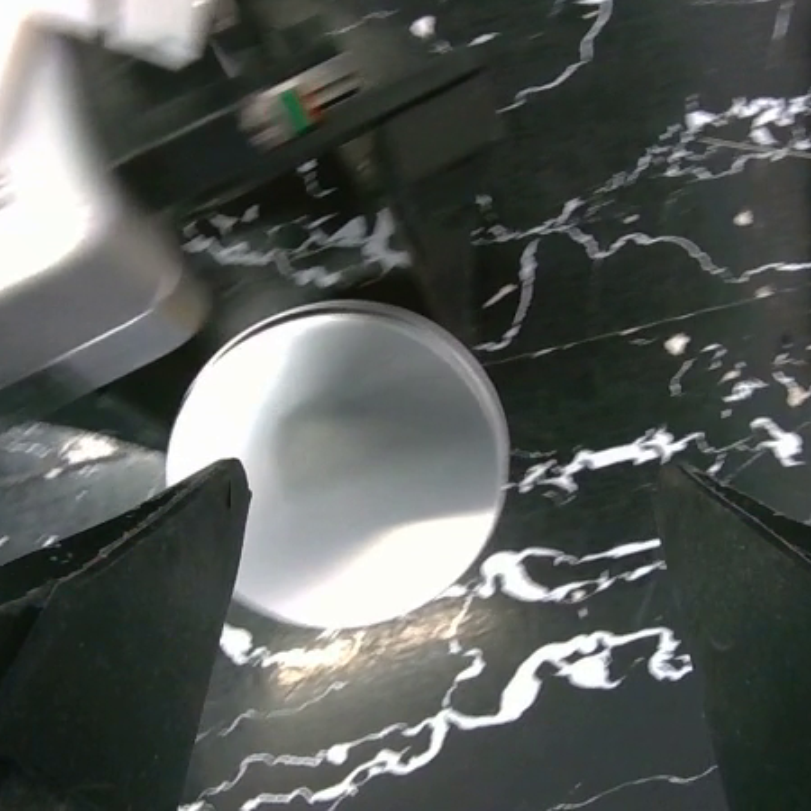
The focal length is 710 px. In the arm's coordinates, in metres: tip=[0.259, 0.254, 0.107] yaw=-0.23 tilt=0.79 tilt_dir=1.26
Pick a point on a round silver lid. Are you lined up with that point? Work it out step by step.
Round silver lid: pixel (364, 424)
Where the gripper would land if lowered straight down: (442, 454)
Offset right in the image ≈ -0.020 m
Offset up in the image ≈ 0.009 m
Image right, in the arm's axes = (cos(yaw), sin(yaw)) = (cos(-0.23), sin(-0.23)) = (0.974, -0.228)
Image up, in the arm's axes = (-sin(yaw), cos(yaw)) = (0.228, 0.974)
Move = offset right · image right + offset up · image up = -0.020 · (0.974, -0.228) + 0.009 · (0.228, 0.974) = (-0.017, 0.013) m
Target = tip + move = (0.259, 0.254) + (-0.017, 0.013) = (0.242, 0.267) m
Distance to move = √((-0.017)² + 0.013²) = 0.021 m
Lined up (within 0.02 m)? 0.021 ≥ 0.02, so no
